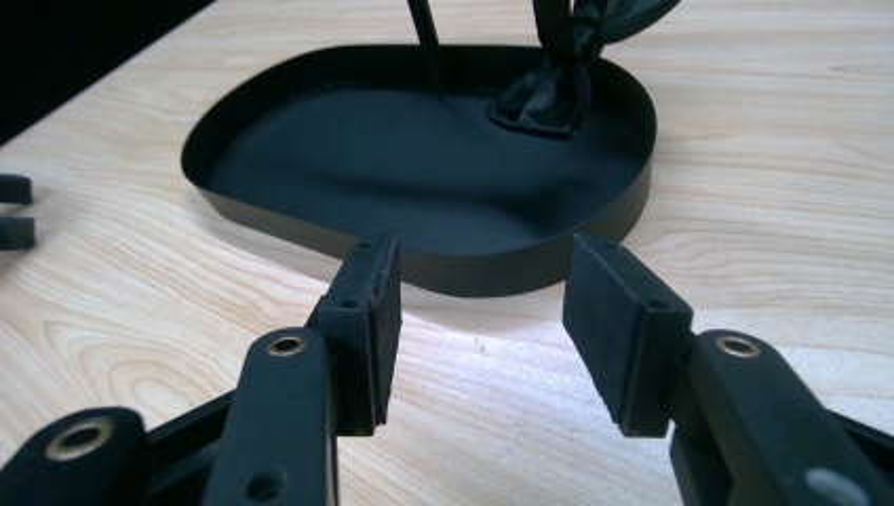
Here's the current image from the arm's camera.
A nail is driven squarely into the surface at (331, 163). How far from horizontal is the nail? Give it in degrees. 89°.
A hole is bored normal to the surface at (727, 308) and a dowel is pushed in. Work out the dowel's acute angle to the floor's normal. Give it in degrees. 0°.
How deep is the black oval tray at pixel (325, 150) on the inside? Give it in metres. 0.027 meters.
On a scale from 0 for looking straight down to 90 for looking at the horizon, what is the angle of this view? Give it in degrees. 43°.
